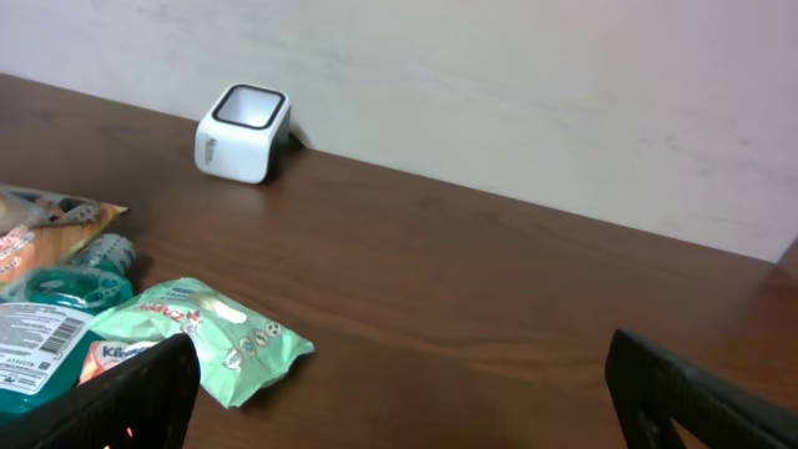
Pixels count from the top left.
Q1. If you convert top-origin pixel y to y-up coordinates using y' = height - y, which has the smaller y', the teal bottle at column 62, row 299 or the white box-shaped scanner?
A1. the teal bottle

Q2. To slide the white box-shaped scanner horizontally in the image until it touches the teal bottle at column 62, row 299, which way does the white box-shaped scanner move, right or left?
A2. left

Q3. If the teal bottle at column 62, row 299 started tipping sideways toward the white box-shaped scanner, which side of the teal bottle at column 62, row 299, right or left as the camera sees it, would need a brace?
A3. right

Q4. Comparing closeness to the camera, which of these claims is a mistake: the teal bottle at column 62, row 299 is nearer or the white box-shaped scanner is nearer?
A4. the white box-shaped scanner is nearer

